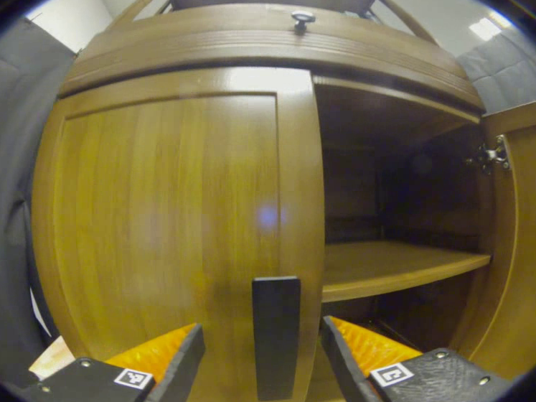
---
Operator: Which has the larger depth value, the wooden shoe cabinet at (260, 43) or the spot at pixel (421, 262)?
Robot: the spot at pixel (421, 262)
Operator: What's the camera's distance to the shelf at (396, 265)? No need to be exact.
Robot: about 26cm
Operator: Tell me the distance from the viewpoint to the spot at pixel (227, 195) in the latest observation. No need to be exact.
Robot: about 17cm
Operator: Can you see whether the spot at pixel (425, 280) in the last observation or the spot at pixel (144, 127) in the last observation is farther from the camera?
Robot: the spot at pixel (425, 280) in the last observation
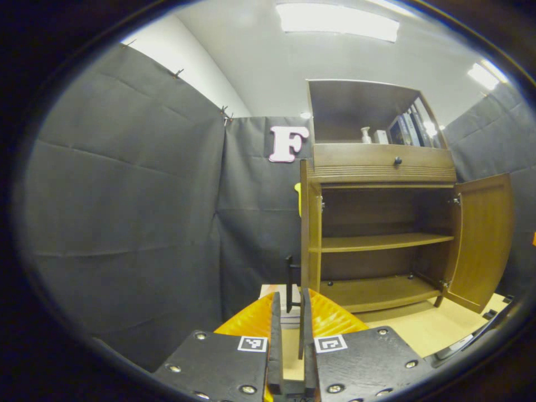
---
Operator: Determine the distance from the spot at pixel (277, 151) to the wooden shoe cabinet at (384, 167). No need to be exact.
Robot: about 93cm
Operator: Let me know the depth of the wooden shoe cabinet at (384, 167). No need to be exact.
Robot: about 52cm
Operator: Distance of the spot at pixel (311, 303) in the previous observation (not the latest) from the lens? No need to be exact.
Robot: about 17cm
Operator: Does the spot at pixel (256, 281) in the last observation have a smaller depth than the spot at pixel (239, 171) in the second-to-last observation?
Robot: nope
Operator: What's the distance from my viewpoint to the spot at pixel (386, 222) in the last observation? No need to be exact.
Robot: about 80cm
